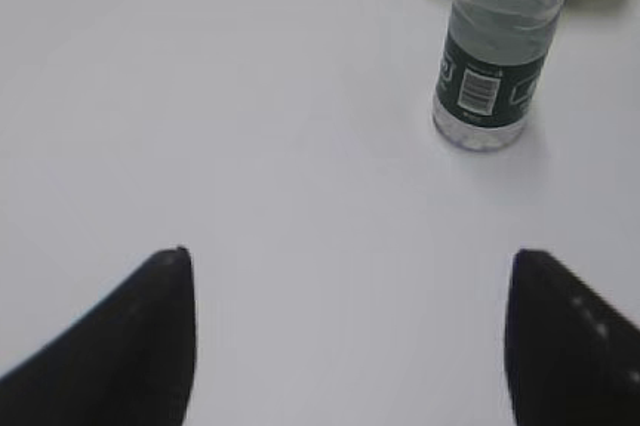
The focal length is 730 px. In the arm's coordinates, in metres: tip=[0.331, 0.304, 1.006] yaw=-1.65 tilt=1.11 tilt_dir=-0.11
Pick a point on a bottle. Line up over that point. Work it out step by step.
Bottle: pixel (497, 33)
Spot straight below the gripper: below the picture
Gap right in the picture: about 0.095 m
Gap up in the picture: about 0.235 m
Picture right, in the arm's axes = (cos(yaw), sin(yaw)) = (cos(-1.65), sin(-1.65)) = (-0.079, -0.997)
Picture up, in the arm's axes = (-sin(yaw), cos(yaw)) = (0.997, -0.079)
Move = gap right * picture right + gap up * picture up = 0.095 * (-0.079, -0.997) + 0.235 * (0.997, -0.079) = (0.227, -0.113) m
Target = tip + move = (0.331, 0.304) + (0.227, -0.113) = (0.558, 0.191) m
Distance to move = sqrt(0.227^2 + (-0.113)^2) = 0.254 m
Lined up already (within 0.02 m)? 0.254 >= 0.02, so no
